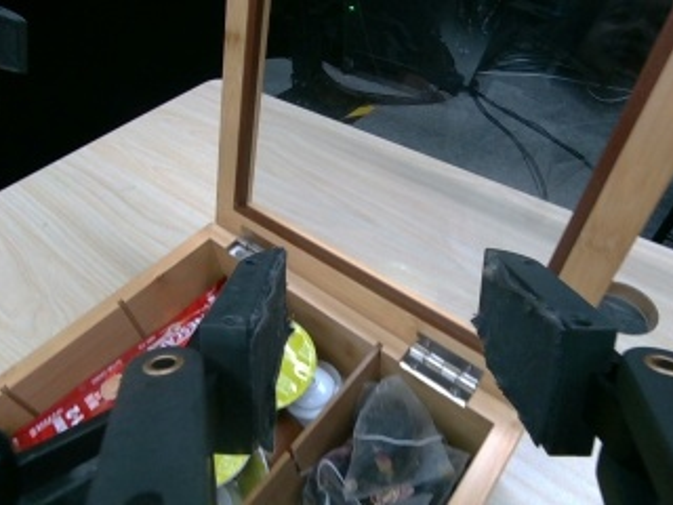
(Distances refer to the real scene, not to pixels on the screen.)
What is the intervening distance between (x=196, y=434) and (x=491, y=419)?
7.56 inches

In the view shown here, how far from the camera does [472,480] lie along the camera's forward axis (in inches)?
7.71

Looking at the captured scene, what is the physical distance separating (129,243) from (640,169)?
1.277 ft

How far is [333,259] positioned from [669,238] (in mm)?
1335

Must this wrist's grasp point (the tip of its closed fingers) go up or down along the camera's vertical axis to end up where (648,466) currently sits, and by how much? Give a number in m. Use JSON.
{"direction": "down", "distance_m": 0.019}

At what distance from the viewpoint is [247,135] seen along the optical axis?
0.28 m

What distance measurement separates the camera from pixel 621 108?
160 mm

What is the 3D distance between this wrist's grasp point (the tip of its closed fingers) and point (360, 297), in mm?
145

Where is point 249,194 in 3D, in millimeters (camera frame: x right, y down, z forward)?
(-56, -38, 297)

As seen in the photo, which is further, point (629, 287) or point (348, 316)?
point (629, 287)

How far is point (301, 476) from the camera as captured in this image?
22.7cm

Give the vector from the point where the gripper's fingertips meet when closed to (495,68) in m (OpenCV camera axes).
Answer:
(0.054, -0.081, 0.071)

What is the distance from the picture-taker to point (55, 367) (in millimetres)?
254

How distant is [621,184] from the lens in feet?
0.53

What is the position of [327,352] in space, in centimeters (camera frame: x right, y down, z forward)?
(-0.6, 6.1, 28.2)

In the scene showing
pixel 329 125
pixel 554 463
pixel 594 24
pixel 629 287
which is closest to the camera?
pixel 594 24

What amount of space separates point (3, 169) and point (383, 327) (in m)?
0.96

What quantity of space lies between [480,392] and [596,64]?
15.1cm

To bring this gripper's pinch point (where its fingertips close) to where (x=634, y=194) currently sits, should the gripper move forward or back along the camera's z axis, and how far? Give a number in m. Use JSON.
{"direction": "forward", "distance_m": 0.049}

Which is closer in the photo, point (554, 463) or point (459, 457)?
point (459, 457)

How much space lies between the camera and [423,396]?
0.24 m

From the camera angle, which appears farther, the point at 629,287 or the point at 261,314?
the point at 629,287

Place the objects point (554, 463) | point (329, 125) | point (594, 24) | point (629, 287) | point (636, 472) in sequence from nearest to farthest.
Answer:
point (636, 472), point (594, 24), point (329, 125), point (554, 463), point (629, 287)

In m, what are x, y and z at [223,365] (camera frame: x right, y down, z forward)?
(-0.017, 0.017, 0.071)

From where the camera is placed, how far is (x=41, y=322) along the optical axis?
1.176 ft

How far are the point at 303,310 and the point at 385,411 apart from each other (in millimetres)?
81

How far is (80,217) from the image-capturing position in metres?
0.44
